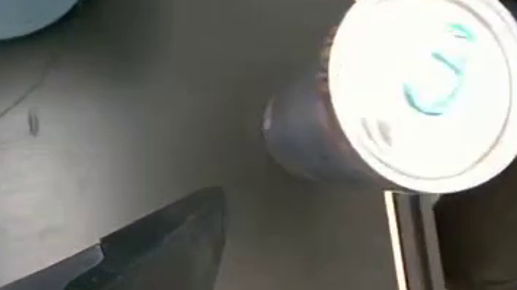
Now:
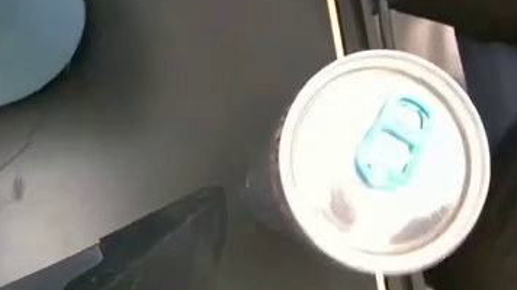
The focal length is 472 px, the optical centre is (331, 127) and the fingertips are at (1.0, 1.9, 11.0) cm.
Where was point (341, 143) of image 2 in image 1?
[388, 66]
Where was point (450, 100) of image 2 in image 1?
[497, 27]
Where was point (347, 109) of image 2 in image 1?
[399, 31]
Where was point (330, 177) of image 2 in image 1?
[377, 99]
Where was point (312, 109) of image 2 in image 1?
[358, 31]
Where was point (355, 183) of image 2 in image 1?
[402, 104]
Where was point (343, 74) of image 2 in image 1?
out of view
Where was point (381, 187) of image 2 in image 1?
[427, 111]
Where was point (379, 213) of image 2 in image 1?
[423, 137]
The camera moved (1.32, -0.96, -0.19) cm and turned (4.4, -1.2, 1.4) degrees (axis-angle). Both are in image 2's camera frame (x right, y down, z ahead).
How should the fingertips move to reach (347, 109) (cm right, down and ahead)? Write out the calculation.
Same point in image 1: (399, 31)
Lens distortion: small
Corrected for the turn = (399, 31) rotated by (-4.4, 1.2, -1.4) degrees = (406, 66)
Parallax in x = 406 - 347 = 59 px
Pixels from centre = 406 - 331 = 75 px
Depth = (focal length × move right - pixels from centre × move ahead) / parallax = (472 × 1.32 - 75 × (-0.19)) / 59 = (623.04 - (-14.25)) / 59 = 637.29 / 59 = 10.8 cm
Right of the camera = (x - centre x) × depth / focal length = (347 - 331) × 10.8 / 472 = 0.4 cm
Down from the camera = (y - centre y) × depth / focal length = (109 - 127) × 10.8 / 472 = -0.4 cm
From the fingertips = (right, down, depth) - fingertips = (0.4, -0.4, 10.8) - (1.0, 1.9, 11.0) = (-0.6, -2.3, -0.2) cm
Is that point where the fingertips would close? no
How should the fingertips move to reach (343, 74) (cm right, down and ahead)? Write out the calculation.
Same point in image 1: out of view, so can't triangulate
Estimated depth ≈ 10.4 cm
Right of the camera = (x - centre x) × depth / focal length = (343 - 331) × 10.4 / 472 = 0.3 cm
Down from the camera = (y - centre y) × depth / focal length = (74 - 127) × 10.4 / 472 = -1.2 cm
From the fingertips = (right, down, depth) - fingertips = (0.3, -1.2, 10.4) - (1.0, 1.9, 11.0) = (-0.7, -3.1, -0.6) cm
Is that point where the fingertips would close? no
